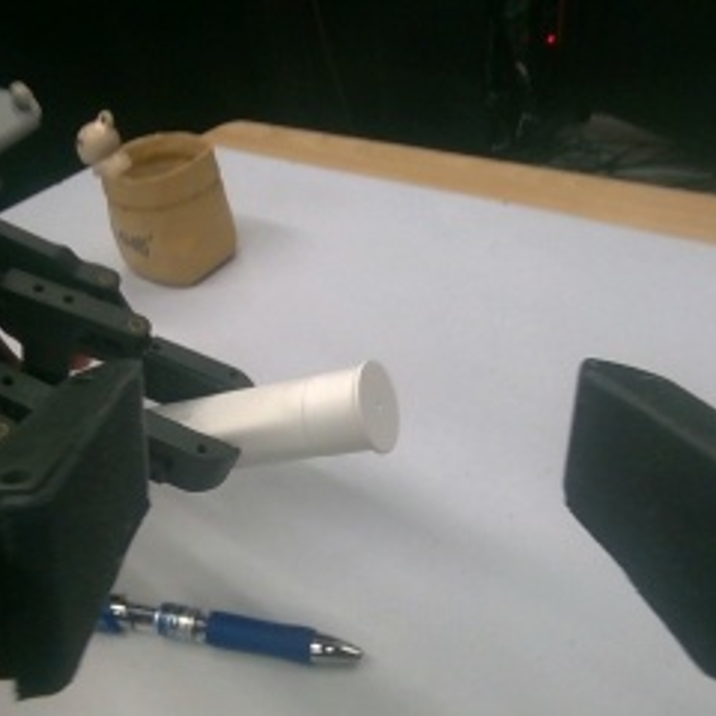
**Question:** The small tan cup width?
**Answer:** approximately 75 millimetres

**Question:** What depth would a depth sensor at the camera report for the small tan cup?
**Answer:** approximately 388 millimetres

